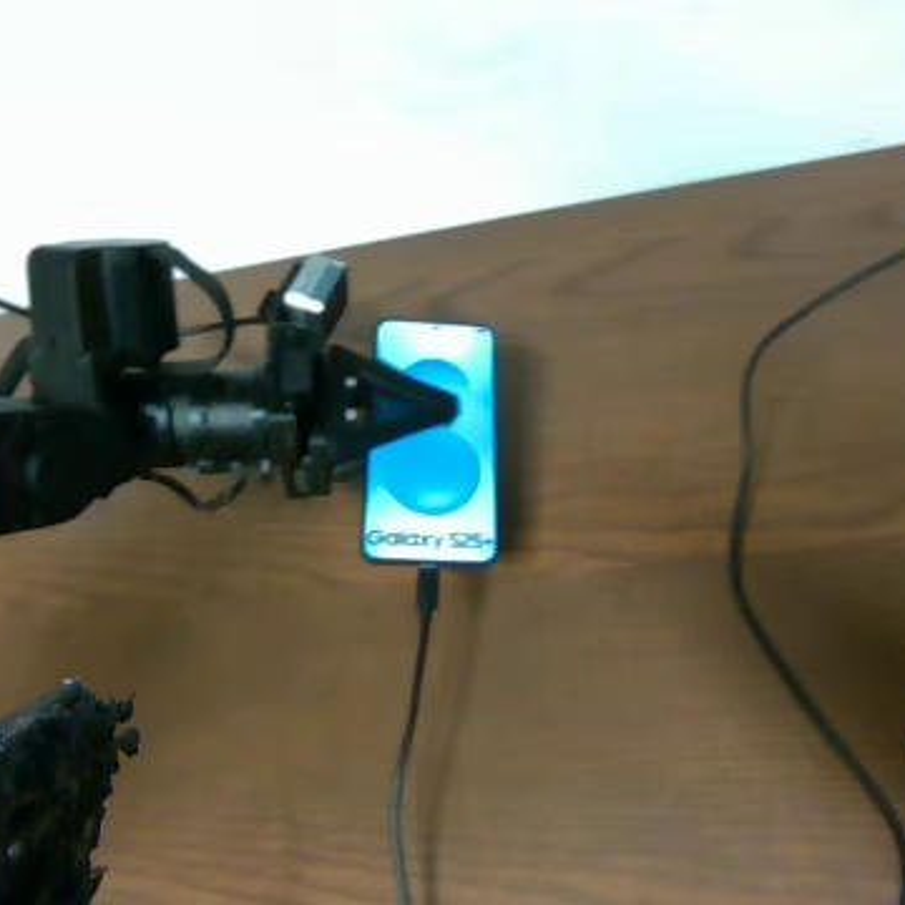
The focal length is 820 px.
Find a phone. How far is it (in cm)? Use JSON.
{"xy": [433, 468], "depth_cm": 47.4}
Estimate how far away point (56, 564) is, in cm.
60.9
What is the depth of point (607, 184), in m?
0.68
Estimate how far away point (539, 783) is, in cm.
41.2
